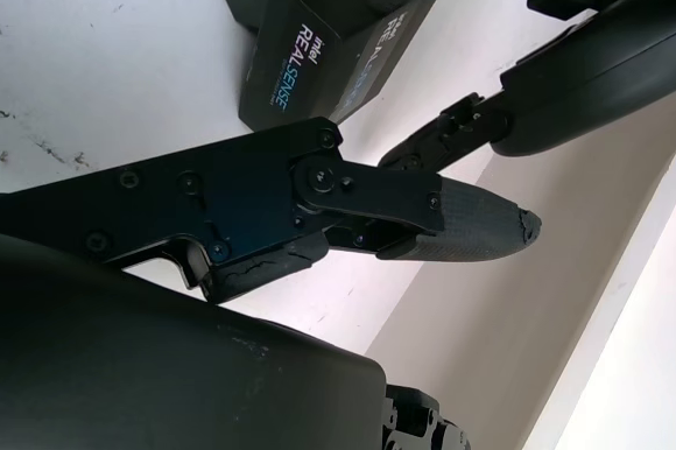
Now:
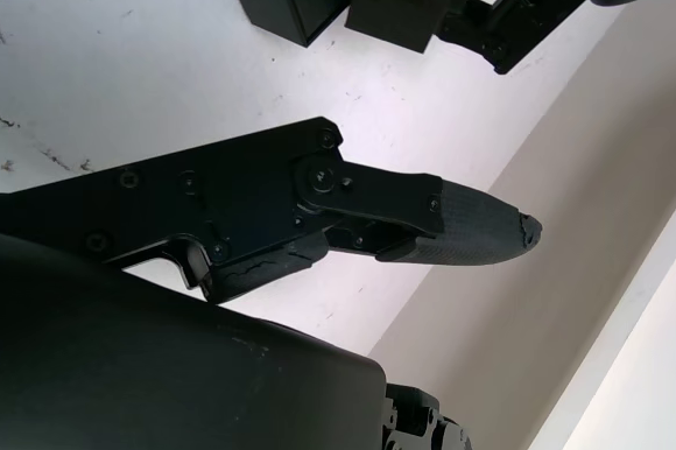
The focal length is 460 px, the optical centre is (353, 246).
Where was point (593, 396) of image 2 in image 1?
[584, 390]
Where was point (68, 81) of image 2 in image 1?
[62, 73]
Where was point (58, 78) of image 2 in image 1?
[53, 70]
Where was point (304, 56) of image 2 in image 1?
hidden
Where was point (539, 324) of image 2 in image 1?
[526, 322]
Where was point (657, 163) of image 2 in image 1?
[630, 161]
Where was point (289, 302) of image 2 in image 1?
[281, 304]
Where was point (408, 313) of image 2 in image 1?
[398, 317]
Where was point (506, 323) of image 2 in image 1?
[494, 323]
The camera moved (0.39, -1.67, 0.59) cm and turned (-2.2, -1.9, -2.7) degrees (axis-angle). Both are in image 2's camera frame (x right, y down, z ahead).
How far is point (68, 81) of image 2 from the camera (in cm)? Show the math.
Match in image 1: (62, 73)
Lens distortion: small
Without the rotation = (62, 73) rotated by (2.2, 1.9, 2.7) degrees = (87, 43)
Shift in y = 43 - 81 = -38 px
Pixels from centre = 43 - 246 = -203 px
Depth = (focal length × move down - pixels from centre × move ahead) / shift = (460 × (-1.67) - (-203) × 0.59) / (-38) = (-768.2 - (-119.77)) / (-38) = -648.43 / (-38) = 17.1 cm
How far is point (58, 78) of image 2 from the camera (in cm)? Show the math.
Match in image 1: (53, 70)
Lens distortion: small
Without the rotation = (53, 70) rotated by (2.2, 1.9, 2.7) degrees = (79, 40)
Shift in y = 40 - 78 = -38 px
Pixels from centre = 40 - 246 = -206 px
Depth = (focal length × move down - pixels from centre × move ahead) / shift = (460 × (-1.67) - (-206) × 0.59) / (-38) = (-768.2 - (-121.54)) / (-38) = -646.66 / (-38) = 17.0 cm
